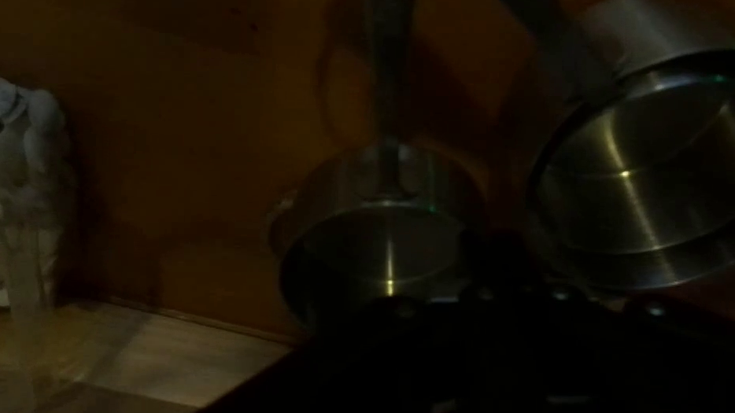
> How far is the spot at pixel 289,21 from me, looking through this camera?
It's roughly 7.3 inches from the lens.
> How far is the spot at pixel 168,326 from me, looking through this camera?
It's roughly 11.2 inches from the lens.
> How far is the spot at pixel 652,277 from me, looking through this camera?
It's roughly 7.3 inches from the lens.
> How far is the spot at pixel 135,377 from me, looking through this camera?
It's roughly 10.4 inches from the lens.
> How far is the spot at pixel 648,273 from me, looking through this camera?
It's roughly 7.3 inches from the lens.
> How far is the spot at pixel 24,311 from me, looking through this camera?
It's roughly 9.4 inches from the lens.
